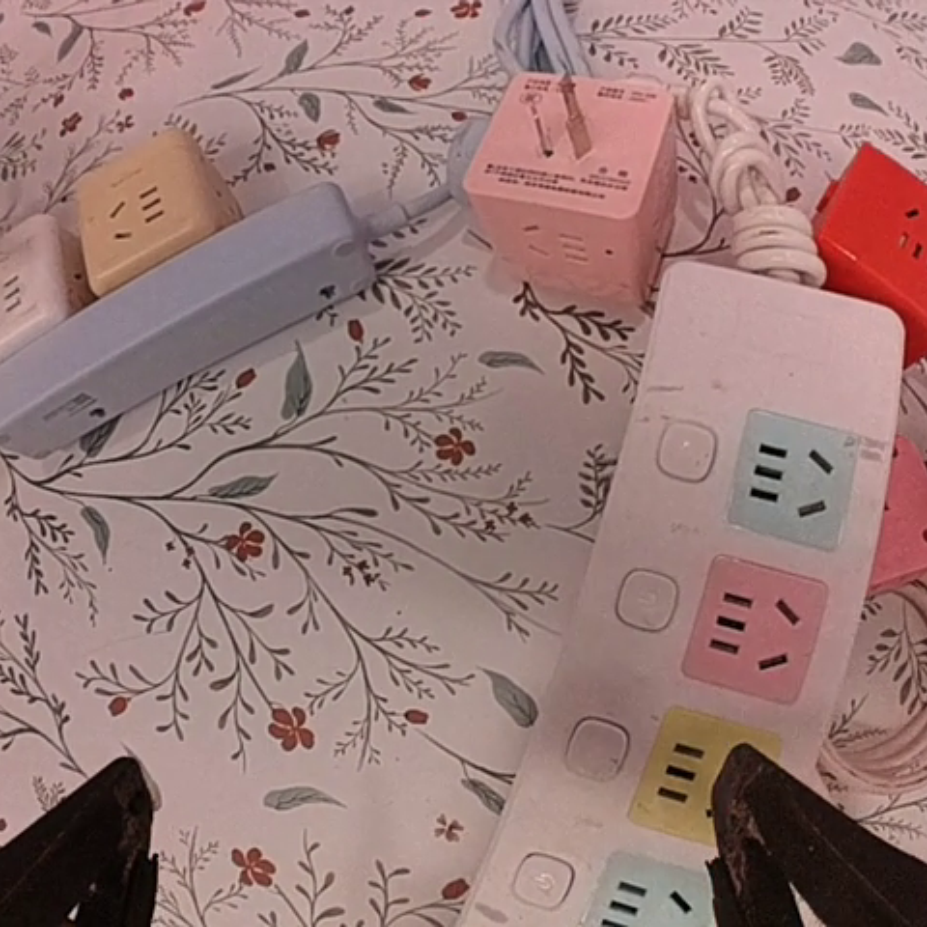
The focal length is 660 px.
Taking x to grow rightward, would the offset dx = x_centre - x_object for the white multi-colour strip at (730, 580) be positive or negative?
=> negative
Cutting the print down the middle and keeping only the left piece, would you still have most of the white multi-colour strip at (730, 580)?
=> no
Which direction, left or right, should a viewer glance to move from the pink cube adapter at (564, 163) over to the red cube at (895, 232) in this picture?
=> right
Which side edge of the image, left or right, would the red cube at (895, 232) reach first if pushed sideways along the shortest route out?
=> right
